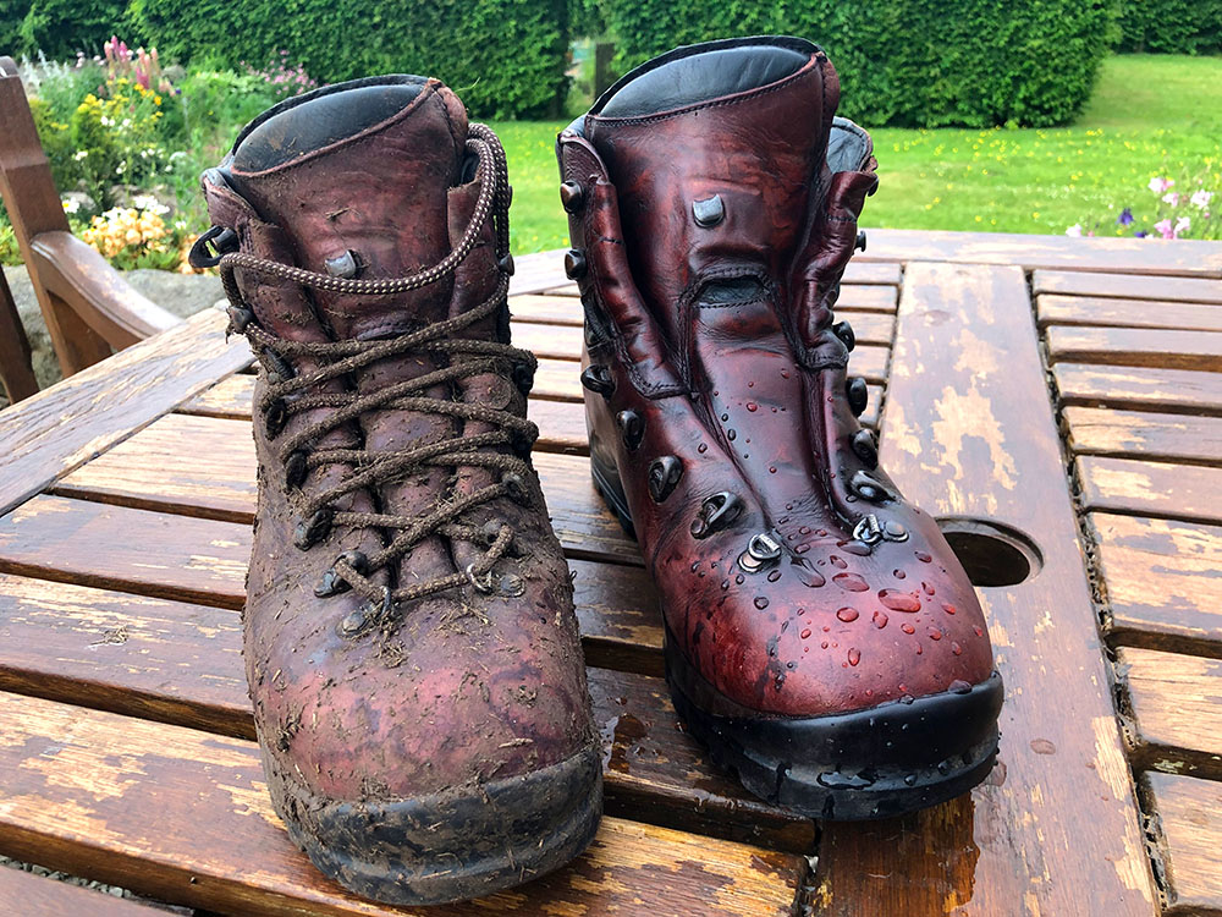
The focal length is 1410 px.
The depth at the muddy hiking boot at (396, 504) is 48.4 cm.
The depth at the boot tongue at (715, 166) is 52.6 cm.
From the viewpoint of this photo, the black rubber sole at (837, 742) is 42.7 cm away.
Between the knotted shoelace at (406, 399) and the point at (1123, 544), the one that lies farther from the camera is the point at (1123, 544).
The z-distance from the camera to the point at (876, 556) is 46.4 cm.
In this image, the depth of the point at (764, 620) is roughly 45.2 cm.
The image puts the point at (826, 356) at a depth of 52.3 cm.
